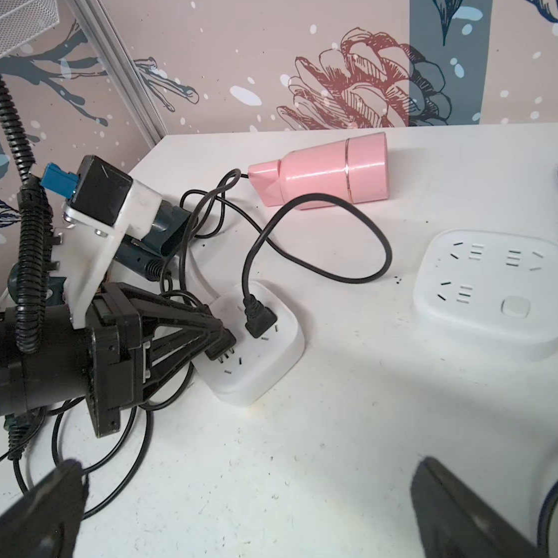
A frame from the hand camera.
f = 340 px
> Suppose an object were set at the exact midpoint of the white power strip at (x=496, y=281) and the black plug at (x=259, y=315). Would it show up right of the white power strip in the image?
no
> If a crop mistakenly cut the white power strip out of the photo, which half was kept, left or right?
left
